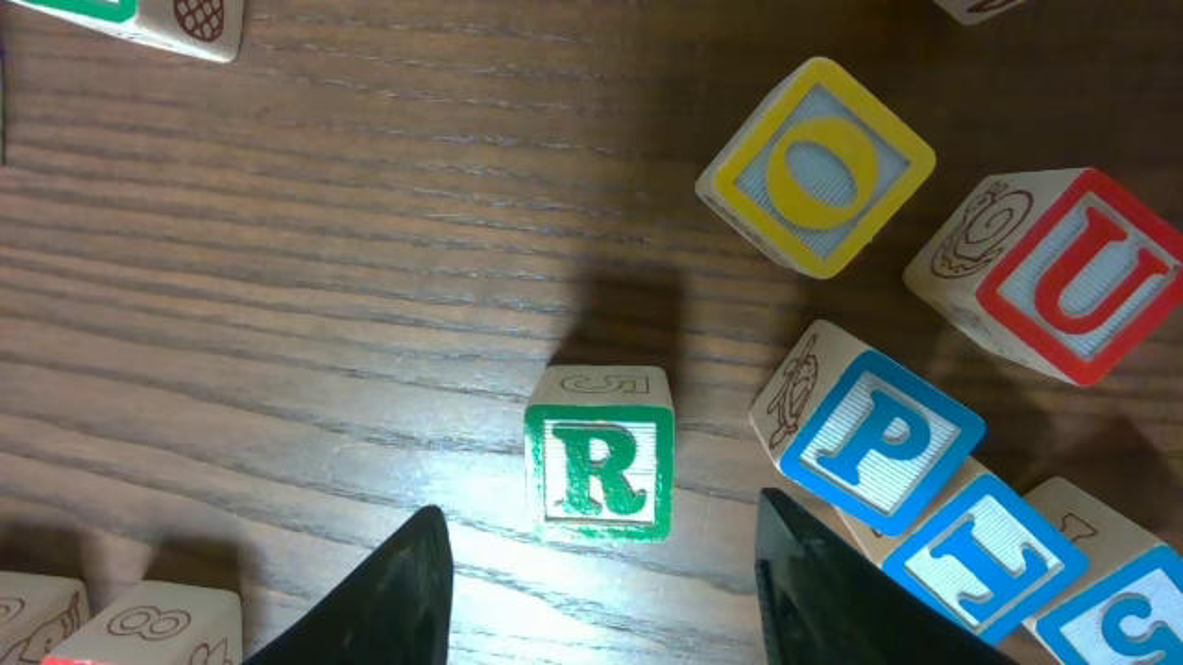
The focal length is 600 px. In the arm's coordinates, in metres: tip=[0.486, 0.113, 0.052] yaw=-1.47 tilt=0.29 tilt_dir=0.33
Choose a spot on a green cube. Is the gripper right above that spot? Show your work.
Green cube: at (601, 407)
Where the gripper would land: (594, 483)
Gap right in the picture ≈ 0.002 m
Gap up in the picture ≈ 0.016 m
Picture right, in the arm's axes = (cos(yaw), sin(yaw)) = (cos(-1.47), sin(-1.47)) = (0.101, -0.995)
Picture up, in the arm's axes = (-sin(yaw), cos(yaw)) = (0.995, 0.101)
Move = gap right × picture right + gap up × picture up = 0.002 × (0.101, -0.995) + 0.016 × (0.995, 0.101) = (0.016, 0.000) m
Target = tip + move = (0.486, 0.113) + (0.016, 0.000) = (0.502, 0.113) m
Length of the move = √(0.016² + 0.000²) = 0.016 m
Lined up (within 0.02 m)? 0.016 < 0.02, so yes
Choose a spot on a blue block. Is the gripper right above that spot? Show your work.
Blue block: at (890, 436)
Where the gripper would land: (594, 483)
Gap right in the picture ≈ 0.058 m
Gap up in the picture ≈ 0.010 m
Picture right, in the arm's axes = (cos(yaw), sin(yaw)) = (cos(-1.47), sin(-1.47)) = (0.101, -0.995)
Picture up, in the arm's axes = (-sin(yaw), cos(yaw)) = (0.995, 0.101)
Move = gap right × picture right + gap up × picture up = 0.058 × (0.101, -0.995) + 0.010 × (0.995, 0.101) = (0.016, -0.057) m
Target = tip + move = (0.486, 0.113) + (0.016, -0.057) = (0.502, 0.056) m
Length of the move = √(0.016² + (-0.057)²) = 0.059 m
Lined up (within 0.02 m)? 0.059 ≥ 0.02, so no
